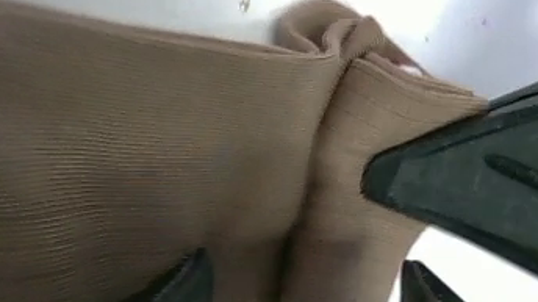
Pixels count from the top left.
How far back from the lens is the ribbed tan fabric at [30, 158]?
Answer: 11.8 cm from the camera.
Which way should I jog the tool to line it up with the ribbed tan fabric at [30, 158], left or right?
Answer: Hmm, left.
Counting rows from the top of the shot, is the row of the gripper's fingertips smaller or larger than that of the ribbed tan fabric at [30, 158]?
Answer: The row number is larger for the gripper's fingertips.
